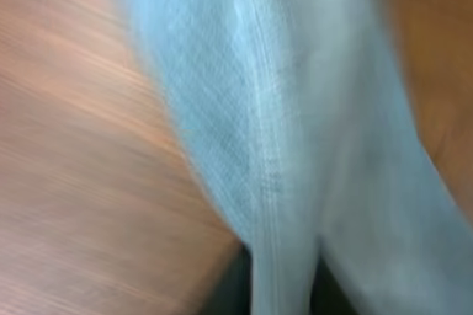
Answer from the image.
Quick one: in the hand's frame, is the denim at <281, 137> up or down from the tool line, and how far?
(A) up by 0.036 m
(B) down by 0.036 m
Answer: B
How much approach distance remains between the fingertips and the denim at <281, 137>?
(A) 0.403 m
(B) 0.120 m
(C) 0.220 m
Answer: B
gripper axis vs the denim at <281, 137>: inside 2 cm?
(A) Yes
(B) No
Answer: B
